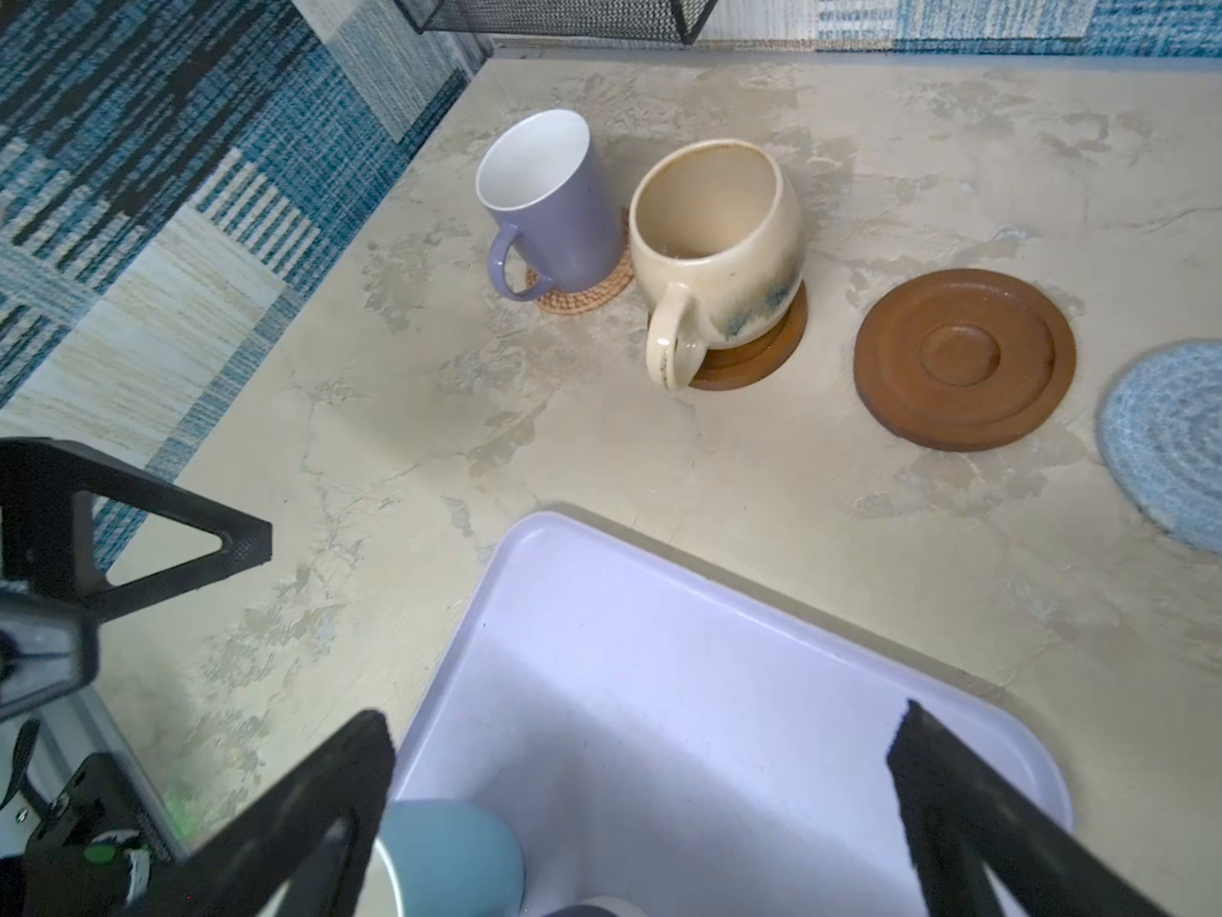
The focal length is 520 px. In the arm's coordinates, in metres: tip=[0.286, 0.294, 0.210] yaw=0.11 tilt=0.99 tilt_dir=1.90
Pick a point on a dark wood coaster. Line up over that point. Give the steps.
Dark wood coaster: at (751, 361)
Spot straight below the gripper: (758, 744)
Gap right in the picture ≈ 0.019 m
Gap up in the picture ≈ 0.203 m
Picture right, in the arm's axes = (cos(yaw), sin(yaw)) = (cos(0.11), sin(0.11)) = (0.994, 0.110)
Picture up, in the arm's axes = (-sin(yaw), cos(yaw)) = (-0.110, 0.994)
Move = gap right · picture right + gap up · picture up = 0.019 · (0.994, 0.110) + 0.203 · (-0.110, 0.994) = (-0.003, 0.204) m
Target = tip + move = (0.286, 0.294) + (-0.003, 0.204) = (0.283, 0.498) m
Distance to move = √((-0.003)² + 0.204²) = 0.204 m
Lined up already (within 0.02 m)? 0.204 ≥ 0.02, so no
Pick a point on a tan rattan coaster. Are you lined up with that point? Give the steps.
Tan rattan coaster: at (584, 299)
Spot straight below the gripper: (758, 744)
Gap right in the picture ≈ -0.102 m
Gap up in the picture ≈ 0.292 m
Picture right, in the arm's axes = (cos(yaw), sin(yaw)) = (cos(0.11), sin(0.11)) = (0.994, 0.110)
Picture up, in the arm's axes = (-sin(yaw), cos(yaw)) = (-0.110, 0.994)
Move = gap right · picture right + gap up · picture up = -0.102 · (0.994, 0.110) + 0.292 · (-0.110, 0.994) = (-0.134, 0.279) m
Target = tip + move = (0.286, 0.294) + (-0.134, 0.279) = (0.152, 0.573) m
Distance to move = √((-0.134)² + 0.279²) = 0.310 m
Lined up (within 0.02 m)? 0.310 ≥ 0.02, so no
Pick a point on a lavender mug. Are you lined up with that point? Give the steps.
Lavender mug: at (552, 207)
Spot straight below the gripper: (758, 744)
Gap right in the picture ≈ -0.090 m
Gap up in the picture ≈ 0.293 m
Picture right, in the arm's axes = (cos(yaw), sin(yaw)) = (cos(0.11), sin(0.11)) = (0.994, 0.110)
Picture up, in the arm's axes = (-sin(yaw), cos(yaw)) = (-0.110, 0.994)
Move = gap right · picture right + gap up · picture up = -0.090 · (0.994, 0.110) + 0.293 · (-0.110, 0.994) = (-0.122, 0.281) m
Target = tip + move = (0.286, 0.294) + (-0.122, 0.281) = (0.164, 0.575) m
Distance to move = √((-0.122)² + 0.281²) = 0.306 m
Lined up (within 0.02 m)? 0.306 ≥ 0.02, so no
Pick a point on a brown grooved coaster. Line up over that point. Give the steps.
Brown grooved coaster: at (964, 358)
Spot straight below the gripper: (758, 744)
Gap right in the picture ≈ 0.139 m
Gap up in the picture ≈ 0.182 m
Picture right, in the arm's axes = (cos(yaw), sin(yaw)) = (cos(0.11), sin(0.11)) = (0.994, 0.110)
Picture up, in the arm's axes = (-sin(yaw), cos(yaw)) = (-0.110, 0.994)
Move = gap right · picture right + gap up · picture up = 0.139 · (0.994, 0.110) + 0.182 · (-0.110, 0.994) = (0.118, 0.196) m
Target = tip + move = (0.286, 0.294) + (0.118, 0.196) = (0.404, 0.490) m
Distance to move = √(0.118² + 0.196²) = 0.229 m
Lined up already (within 0.02 m)? 0.229 ≥ 0.02, so no
